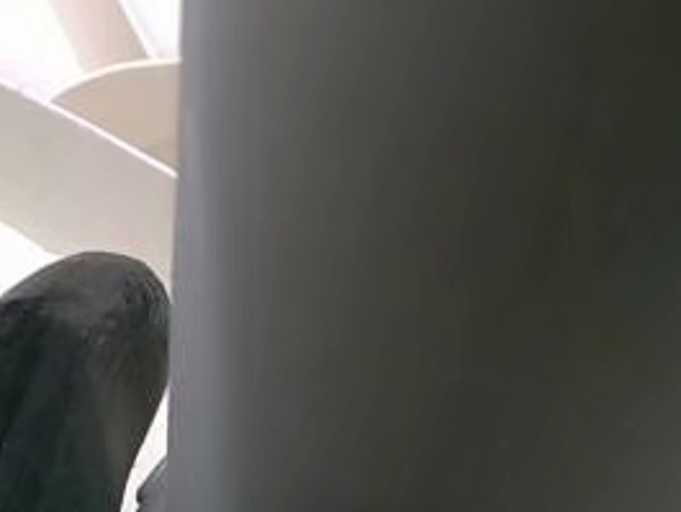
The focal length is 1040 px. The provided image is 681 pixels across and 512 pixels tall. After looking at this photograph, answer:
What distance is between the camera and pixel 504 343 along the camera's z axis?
0.057m

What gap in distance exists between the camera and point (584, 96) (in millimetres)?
49

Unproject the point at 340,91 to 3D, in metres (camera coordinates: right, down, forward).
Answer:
(0.000, -0.008, 0.052)

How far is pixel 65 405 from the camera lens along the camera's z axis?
0.219ft

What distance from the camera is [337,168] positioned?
2.14 inches

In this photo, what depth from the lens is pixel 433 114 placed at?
51 millimetres

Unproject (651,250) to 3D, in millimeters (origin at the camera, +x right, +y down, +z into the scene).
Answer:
(15, 0, 53)

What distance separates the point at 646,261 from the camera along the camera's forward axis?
53 mm

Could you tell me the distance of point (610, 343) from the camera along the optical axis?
0.056m

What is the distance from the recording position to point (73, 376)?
6.9 centimetres

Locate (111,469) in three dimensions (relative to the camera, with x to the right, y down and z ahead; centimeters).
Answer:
(-1.6, 1.4, 7.1)

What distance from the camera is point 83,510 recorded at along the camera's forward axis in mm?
66
